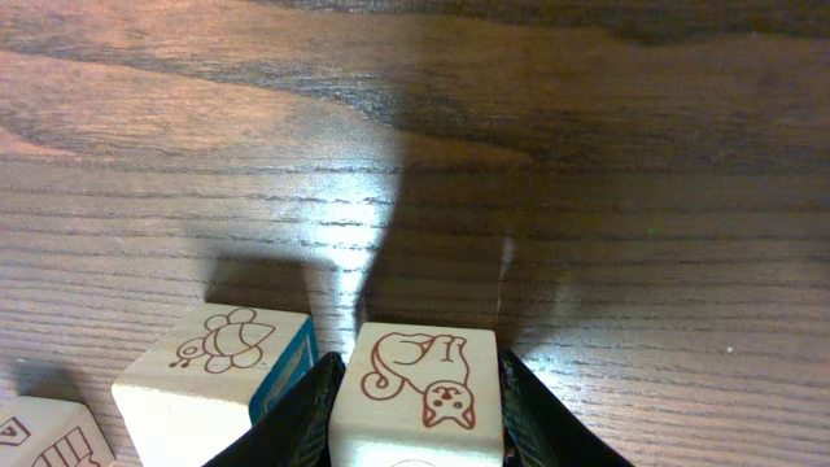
How far from the tips of my gripper is the cream block at column 416, row 414?

0.9 in

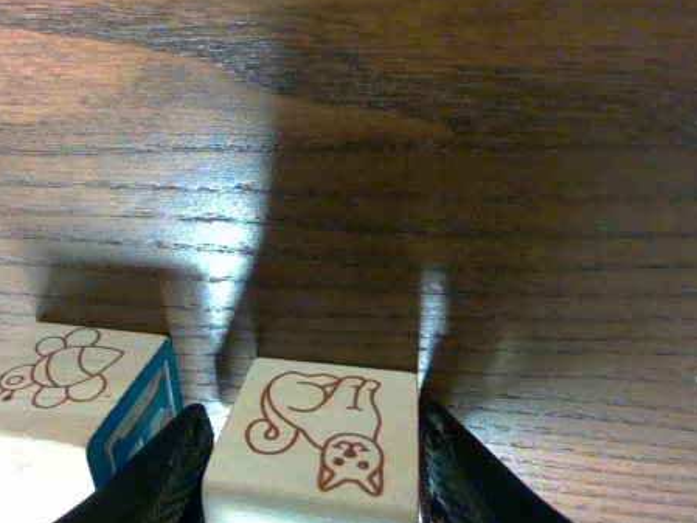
How far from the tips of my gripper is the cream block at column 314, row 464?
a. 0.9 in
b. 3.0 in
c. 1.3 in
d. 2.0 in

a.

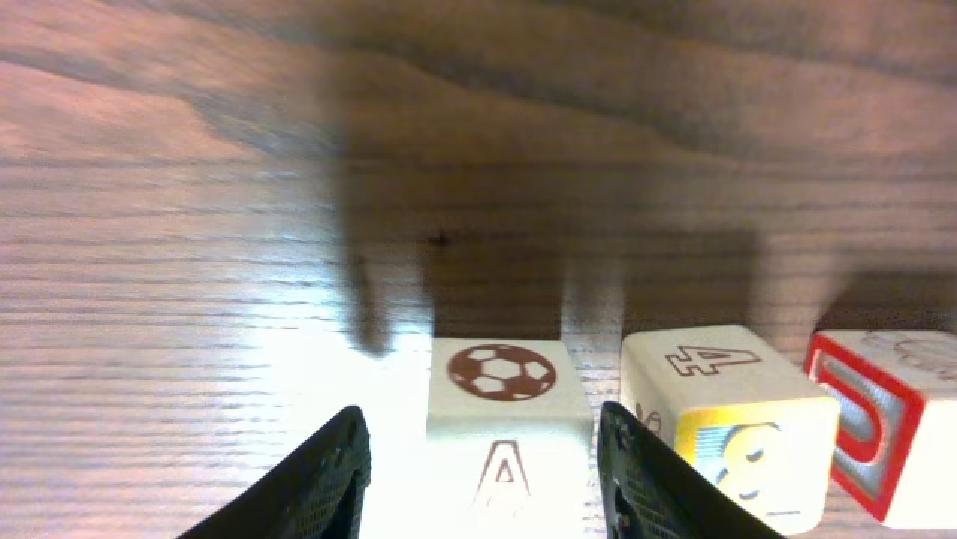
How far from the tips of my gripper is the red-edged block?
a. 3.3 in
b. 6.0 in

a.

